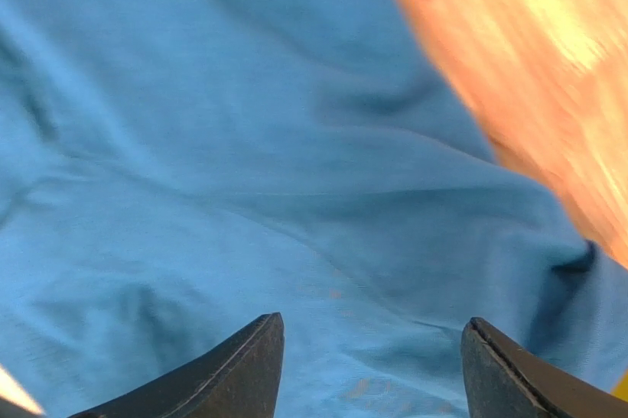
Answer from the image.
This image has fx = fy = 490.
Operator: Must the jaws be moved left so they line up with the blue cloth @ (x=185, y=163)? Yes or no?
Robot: yes
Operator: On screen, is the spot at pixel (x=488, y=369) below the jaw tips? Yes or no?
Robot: yes
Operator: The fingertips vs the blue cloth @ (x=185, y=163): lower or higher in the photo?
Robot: lower
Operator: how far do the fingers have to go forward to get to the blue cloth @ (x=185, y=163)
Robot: 7.3cm
